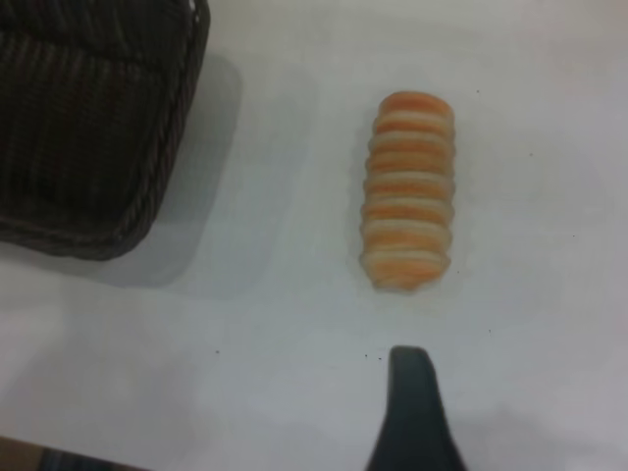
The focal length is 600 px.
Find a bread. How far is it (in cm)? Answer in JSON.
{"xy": [409, 188], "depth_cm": 40.4}
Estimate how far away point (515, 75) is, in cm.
46.8
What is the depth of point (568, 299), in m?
0.414
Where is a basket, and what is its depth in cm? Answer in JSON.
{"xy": [93, 128], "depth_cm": 47.8}
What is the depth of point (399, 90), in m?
0.472
